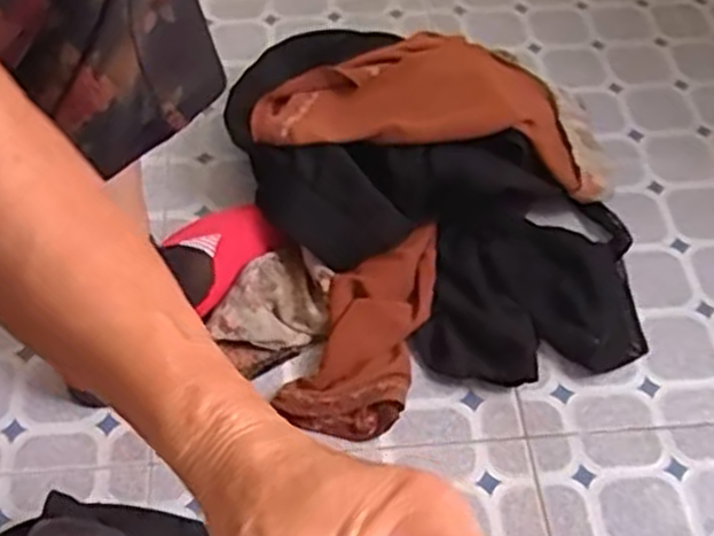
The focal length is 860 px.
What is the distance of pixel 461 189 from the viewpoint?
0.78 metres

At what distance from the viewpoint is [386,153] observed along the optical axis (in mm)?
766

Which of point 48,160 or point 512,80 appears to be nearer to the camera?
point 48,160

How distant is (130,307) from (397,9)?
0.78 m

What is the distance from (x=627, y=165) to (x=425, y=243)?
0.26m

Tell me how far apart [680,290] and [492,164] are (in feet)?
0.69

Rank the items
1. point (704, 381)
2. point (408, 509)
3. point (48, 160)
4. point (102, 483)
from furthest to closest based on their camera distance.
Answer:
point (704, 381)
point (102, 483)
point (48, 160)
point (408, 509)

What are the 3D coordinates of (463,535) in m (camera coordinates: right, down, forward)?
(0.033, 0.082, 0.261)

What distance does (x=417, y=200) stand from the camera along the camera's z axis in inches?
30.29

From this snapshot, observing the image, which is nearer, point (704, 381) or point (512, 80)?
point (704, 381)

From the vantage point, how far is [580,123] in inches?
33.12

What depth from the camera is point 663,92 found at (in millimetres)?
961

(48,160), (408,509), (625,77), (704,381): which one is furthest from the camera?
(625,77)

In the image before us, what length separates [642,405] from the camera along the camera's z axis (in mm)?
713

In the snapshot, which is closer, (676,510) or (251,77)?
(676,510)

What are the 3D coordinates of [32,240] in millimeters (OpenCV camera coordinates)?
(-125, -11, 333)

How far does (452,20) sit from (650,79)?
23.8 cm

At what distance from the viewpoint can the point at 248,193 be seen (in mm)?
868

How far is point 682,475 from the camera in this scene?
26.66 inches

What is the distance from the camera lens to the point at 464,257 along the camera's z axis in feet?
2.55

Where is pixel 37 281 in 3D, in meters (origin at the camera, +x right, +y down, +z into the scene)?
(-0.123, 0.005, 0.332)

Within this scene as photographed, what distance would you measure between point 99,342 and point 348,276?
0.44 m

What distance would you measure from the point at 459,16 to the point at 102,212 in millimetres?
764
